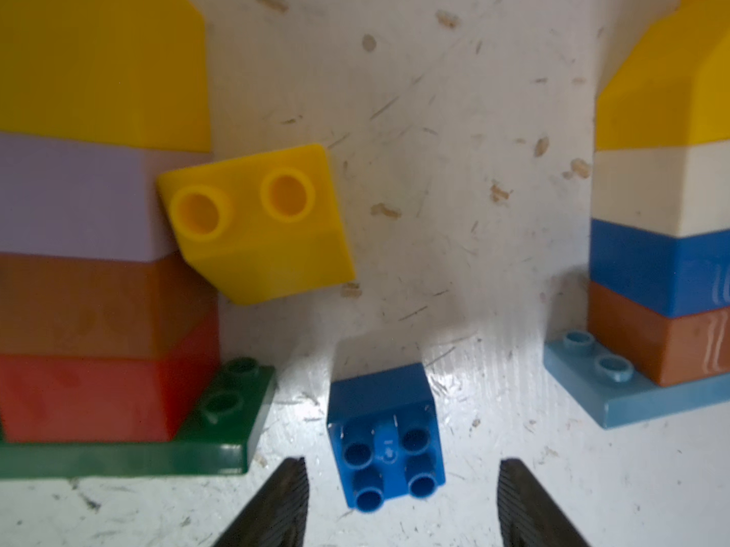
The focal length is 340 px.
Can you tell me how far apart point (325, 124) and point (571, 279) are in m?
0.09

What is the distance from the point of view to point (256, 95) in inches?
3.51

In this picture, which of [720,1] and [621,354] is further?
[621,354]

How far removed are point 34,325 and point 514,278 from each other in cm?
11.6

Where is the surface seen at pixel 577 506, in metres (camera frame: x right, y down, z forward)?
(0.091, 0.093, 0.133)

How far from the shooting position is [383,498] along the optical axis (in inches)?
3.38

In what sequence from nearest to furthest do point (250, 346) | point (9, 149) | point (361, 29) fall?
1. point (9, 149)
2. point (361, 29)
3. point (250, 346)

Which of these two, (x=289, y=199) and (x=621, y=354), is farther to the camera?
(x=621, y=354)

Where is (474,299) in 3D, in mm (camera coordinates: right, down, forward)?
(36, 8, 106)

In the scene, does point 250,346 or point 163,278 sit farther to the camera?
point 250,346

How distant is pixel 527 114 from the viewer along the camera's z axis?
9.2 centimetres

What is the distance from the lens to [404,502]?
12.8cm

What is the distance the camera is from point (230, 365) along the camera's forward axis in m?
0.10

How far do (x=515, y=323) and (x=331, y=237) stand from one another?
71mm

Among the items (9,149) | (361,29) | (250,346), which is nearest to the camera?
(9,149)

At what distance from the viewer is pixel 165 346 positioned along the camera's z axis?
78 mm

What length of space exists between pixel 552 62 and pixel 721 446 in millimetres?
166

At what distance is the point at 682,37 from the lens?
0.238ft

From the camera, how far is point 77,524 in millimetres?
124

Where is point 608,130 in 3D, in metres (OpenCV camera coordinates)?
(0.068, -0.037, 0.089)

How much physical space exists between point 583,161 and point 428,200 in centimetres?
4.8

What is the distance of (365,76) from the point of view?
3.49 inches

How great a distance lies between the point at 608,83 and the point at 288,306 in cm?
10.9
